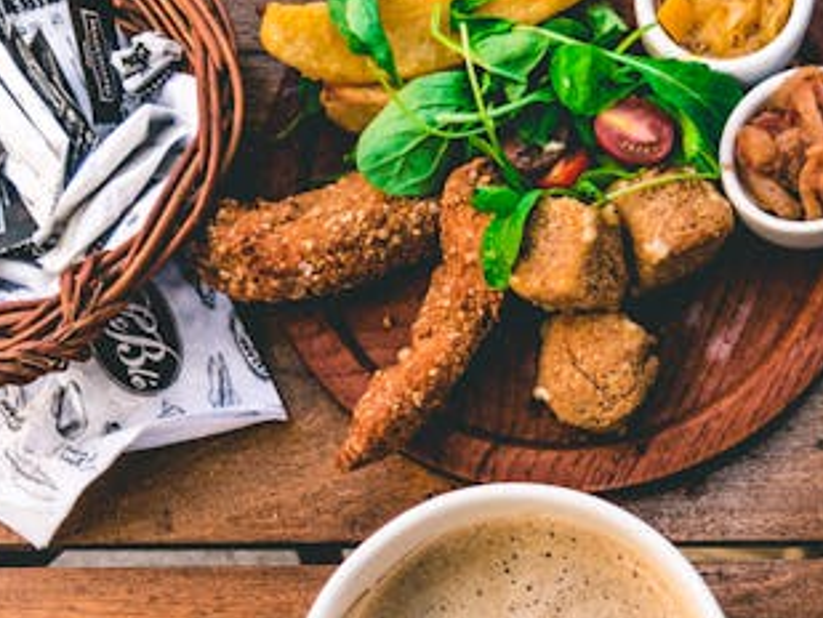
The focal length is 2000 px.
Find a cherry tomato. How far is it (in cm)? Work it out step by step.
Pixel: (635, 131)
Edge pixels: (595, 121), (672, 142)
Size in pixels = sqrt((672 - 595)^2 + (142 - 121)^2) = 80 px
Physical size: about 2.5 cm
Distance from the camera = focal length * physical size / size in pixels = 2000 * 2.5 / 80 = 62.5 cm
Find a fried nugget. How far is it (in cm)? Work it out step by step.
Pixel: (432, 334)
Edge pixels: (371, 462), (491, 169)
Size in pixels = sqrt((491 - 371)^2 + (462 - 169)^2) = 317 px
Physical size: about 10.0 cm
Distance from the camera = focal length * physical size / size in pixels = 2000 * 10.0 / 317 = 63.1 cm
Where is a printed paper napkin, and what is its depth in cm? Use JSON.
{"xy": [107, 406], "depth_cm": 66.4}
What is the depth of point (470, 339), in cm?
63.3
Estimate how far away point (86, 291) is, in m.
0.61
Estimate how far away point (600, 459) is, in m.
0.64
